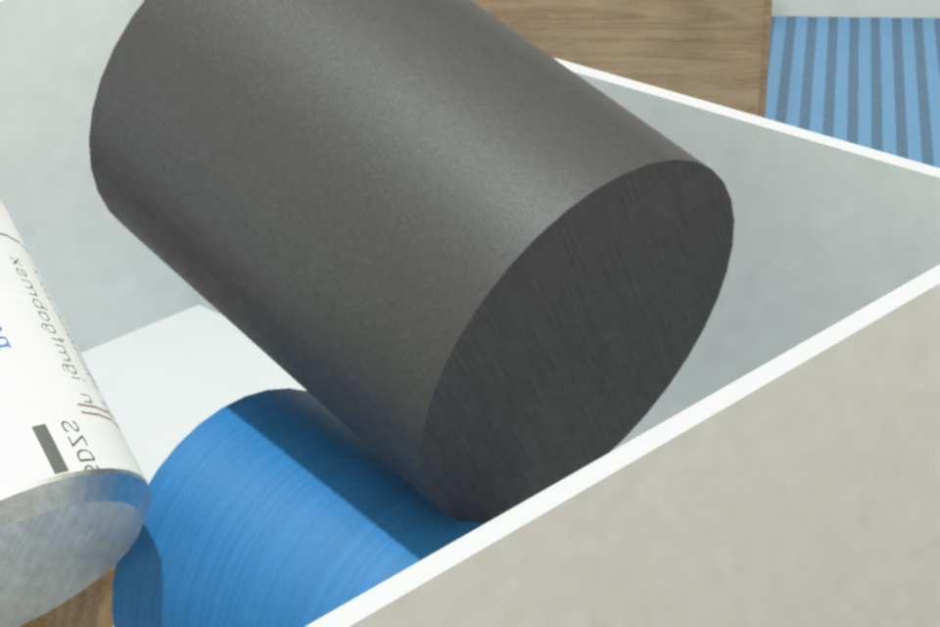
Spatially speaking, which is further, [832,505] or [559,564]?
[832,505]

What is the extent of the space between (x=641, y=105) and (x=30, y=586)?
19.4 centimetres

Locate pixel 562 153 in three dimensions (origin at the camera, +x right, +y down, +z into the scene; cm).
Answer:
(1.7, -3.0, 38.6)

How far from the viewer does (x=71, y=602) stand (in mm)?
485

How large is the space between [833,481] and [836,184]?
0.101m

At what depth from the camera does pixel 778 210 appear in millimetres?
490

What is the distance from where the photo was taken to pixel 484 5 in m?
2.189

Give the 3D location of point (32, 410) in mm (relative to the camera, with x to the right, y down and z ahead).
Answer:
(-84, 19, 393)

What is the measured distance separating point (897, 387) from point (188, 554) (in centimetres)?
14.9

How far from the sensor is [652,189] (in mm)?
394

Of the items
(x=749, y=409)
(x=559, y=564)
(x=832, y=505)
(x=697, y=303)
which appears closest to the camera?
(x=559, y=564)

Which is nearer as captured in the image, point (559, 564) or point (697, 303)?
point (559, 564)

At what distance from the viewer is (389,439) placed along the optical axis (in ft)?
1.304

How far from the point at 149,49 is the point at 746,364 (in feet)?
0.575

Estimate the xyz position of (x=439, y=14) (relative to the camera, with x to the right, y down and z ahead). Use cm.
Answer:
(-0.6, -6.1, 41.7)

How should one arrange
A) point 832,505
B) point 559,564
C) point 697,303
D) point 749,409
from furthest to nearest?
1. point 697,303
2. point 832,505
3. point 749,409
4. point 559,564

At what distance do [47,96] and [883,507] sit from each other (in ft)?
0.971

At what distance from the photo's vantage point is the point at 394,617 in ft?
1.006

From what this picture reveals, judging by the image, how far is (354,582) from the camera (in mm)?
408

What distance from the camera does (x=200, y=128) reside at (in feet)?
1.361

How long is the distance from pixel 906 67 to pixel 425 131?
317.2 centimetres

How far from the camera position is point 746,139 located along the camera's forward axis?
48.9cm
